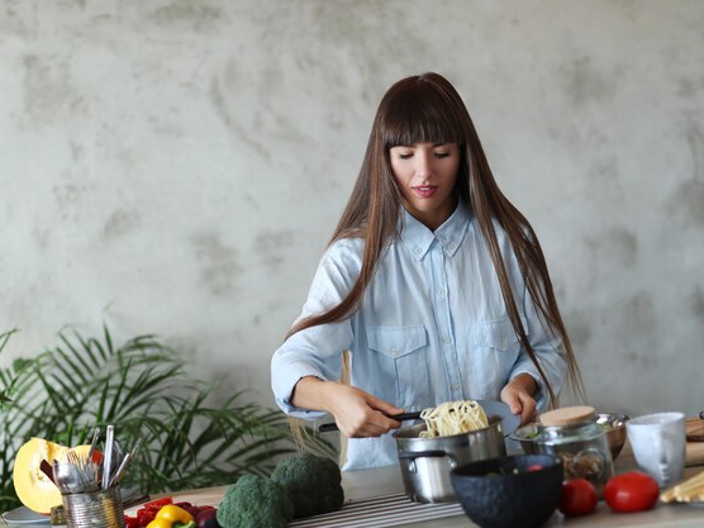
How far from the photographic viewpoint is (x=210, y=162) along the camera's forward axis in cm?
494

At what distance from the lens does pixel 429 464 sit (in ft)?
7.29

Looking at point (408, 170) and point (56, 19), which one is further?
point (56, 19)

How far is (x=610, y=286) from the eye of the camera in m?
5.05

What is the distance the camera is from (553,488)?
1.93 m

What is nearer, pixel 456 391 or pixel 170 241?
pixel 456 391

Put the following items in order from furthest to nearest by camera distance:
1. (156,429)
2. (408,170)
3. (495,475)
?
(156,429), (408,170), (495,475)

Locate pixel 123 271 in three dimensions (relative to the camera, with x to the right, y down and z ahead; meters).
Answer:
(-1.04, 0.03, 4.92)

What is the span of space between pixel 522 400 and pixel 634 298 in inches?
96.5

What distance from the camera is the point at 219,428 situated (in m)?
4.76

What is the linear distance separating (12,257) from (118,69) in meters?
0.98

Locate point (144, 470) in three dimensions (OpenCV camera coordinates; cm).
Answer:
(-85, 85, 447)

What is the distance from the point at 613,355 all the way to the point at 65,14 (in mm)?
2960

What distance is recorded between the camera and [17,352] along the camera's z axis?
487cm

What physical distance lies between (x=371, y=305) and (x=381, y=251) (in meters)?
0.15

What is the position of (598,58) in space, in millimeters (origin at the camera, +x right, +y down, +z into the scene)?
(1136, -946, 5009)

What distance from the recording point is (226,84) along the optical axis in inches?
194

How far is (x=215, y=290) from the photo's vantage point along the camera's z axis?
16.2 ft

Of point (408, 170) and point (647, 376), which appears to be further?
point (647, 376)

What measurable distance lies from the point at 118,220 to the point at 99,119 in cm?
46

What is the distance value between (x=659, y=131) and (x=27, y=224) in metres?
2.93

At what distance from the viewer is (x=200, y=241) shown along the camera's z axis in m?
4.94

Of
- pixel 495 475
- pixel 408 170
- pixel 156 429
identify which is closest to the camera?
pixel 495 475
